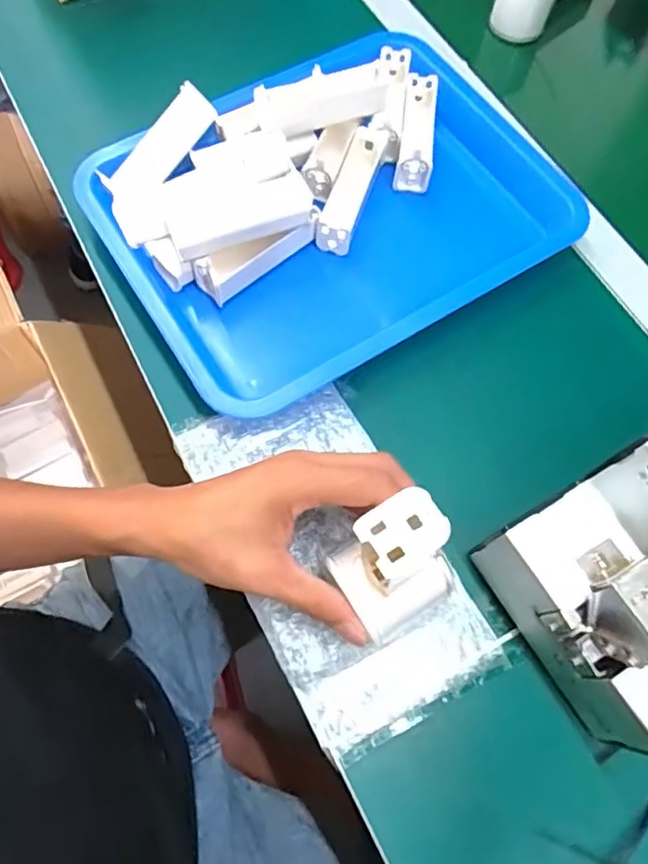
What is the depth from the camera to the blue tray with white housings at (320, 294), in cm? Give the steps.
Edge pixels: (143, 311), (496, 112)
Real span across the line of sight: about 31.2 cm
Span in pixels = sqrt((496 - 143)^2 + (311 - 112)^2) = 405 px
Focal length: about 600 px
Distance = focal length * real span / span in pixels = 600 * 31.2 / 405 = 46.2 cm
